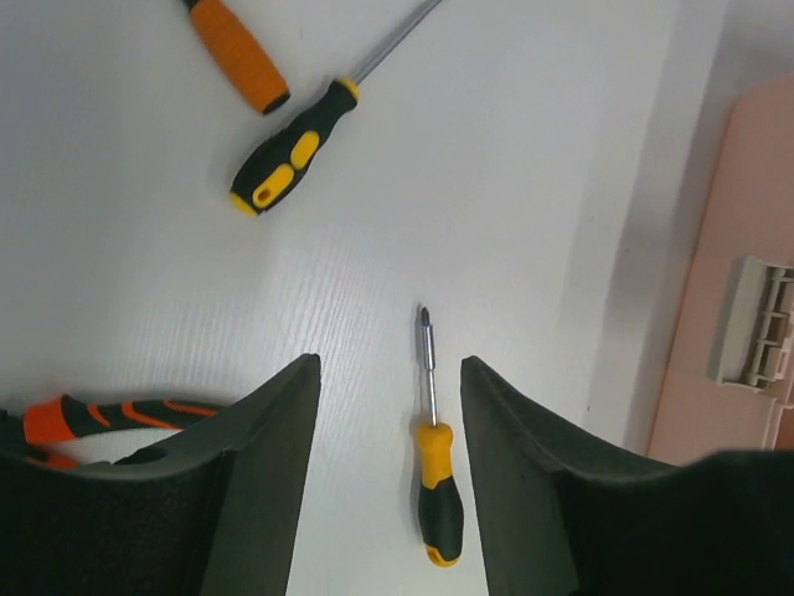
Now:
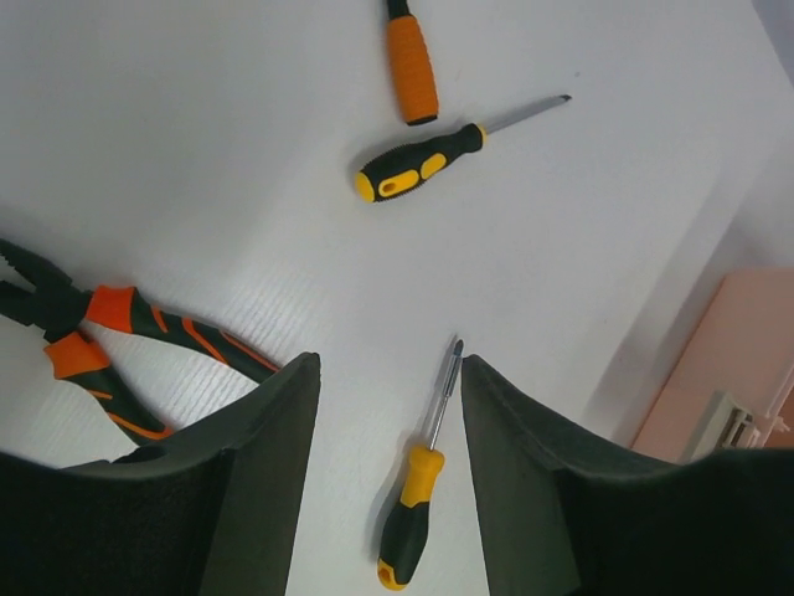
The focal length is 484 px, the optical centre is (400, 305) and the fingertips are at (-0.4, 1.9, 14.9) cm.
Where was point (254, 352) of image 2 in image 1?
[203, 406]
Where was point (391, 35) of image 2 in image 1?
[198, 24]
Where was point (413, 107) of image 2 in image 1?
[258, 93]
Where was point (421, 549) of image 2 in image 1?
[461, 524]
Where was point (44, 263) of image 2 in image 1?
out of view
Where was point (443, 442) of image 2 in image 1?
[445, 415]
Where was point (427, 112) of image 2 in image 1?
[276, 93]
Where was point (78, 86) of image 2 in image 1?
out of view
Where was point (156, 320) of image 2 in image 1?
[95, 417]
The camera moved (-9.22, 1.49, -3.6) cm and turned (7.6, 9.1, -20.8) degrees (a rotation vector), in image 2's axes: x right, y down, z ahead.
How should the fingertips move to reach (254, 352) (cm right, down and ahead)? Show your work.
Match in image 1: (203, 406)
Lens distortion: small
Corrected for the turn = (203, 406) rotated by (-7.6, -9.1, 20.8) degrees = (61, 384)
Parallax in x = 61 - 254 = -193 px
Pixels from centre = 61 - 400 = -339 px
Depth = (focal length * move right - pixels from centre * move ahead) / parallax = (484 * (-9.22) - (-339) * (-3.6)) / (-193) = (-4462.48 - 1220.4) / (-193) = -5682.88 / (-193) = 29.4 cm
Right of the camera = (x - centre x) * depth / focal length = (254 - 400) * 29.4 / 484 = -8.9 cm
Down from the camera = (y - centre y) * depth / focal length = (352 - 305) * 29.4 / 484 = 2.9 cm
From the fingertips = (right, down, depth) - fingertips = (-8.9, 2.9, 29.4) - (-0.4, 1.9, 14.9) = (-8.5, 1.0, 14.5) cm
Would the fingertips close on that exact spot? no
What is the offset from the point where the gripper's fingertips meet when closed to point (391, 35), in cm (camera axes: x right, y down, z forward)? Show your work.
Match in image 1: (198, 24)
Lens distortion: small
Corrected for the turn = (198, 24) rotated by (-7.6, -9.1, 20.8) degrees = (226, 24)
Parallax in x = 226 - 391 = -165 px
Pixels from centre = 226 - 400 = -174 px
Depth = (focal length * move right - pixels from centre * move ahead) / parallax = (484 * (-9.22) - (-174) * (-3.6)) / (-165) = (-4462.48 - 626.4) / (-165) = -5088.88 / (-165) = 30.8 cm
Right of the camera ≈ -0.6 cm
Down from the camera ≈ -17.4 cm
From the fingertips = (right, down, depth) - fingertips = (-0.6, -17.4, 30.8) - (-0.4, 1.9, 14.9) = (-0.2, -19.3, 15.9) cm
Would the fingertips close on that exact spot? no
